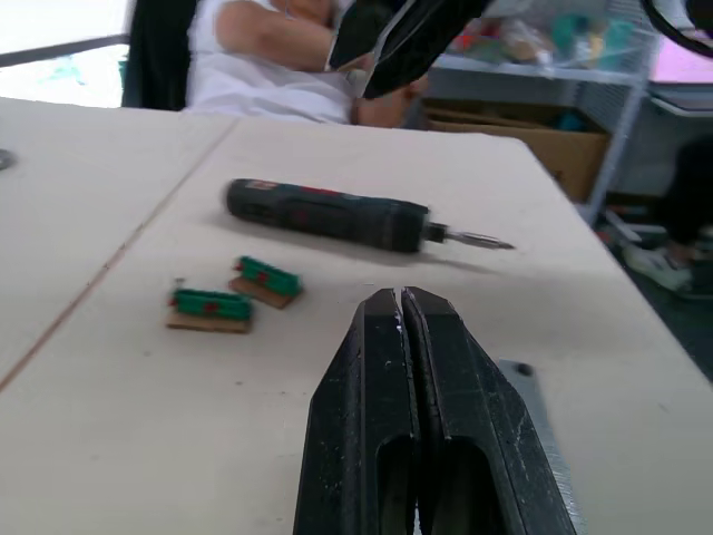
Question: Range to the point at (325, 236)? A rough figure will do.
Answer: The camera is 37 cm from the point at (325, 236).

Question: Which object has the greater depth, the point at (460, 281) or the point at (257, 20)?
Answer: Farther: the point at (257, 20)

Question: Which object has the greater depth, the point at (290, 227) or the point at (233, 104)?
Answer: The point at (233, 104), I'd say.

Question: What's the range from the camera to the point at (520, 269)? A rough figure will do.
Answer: It's roughly 34 cm from the lens.

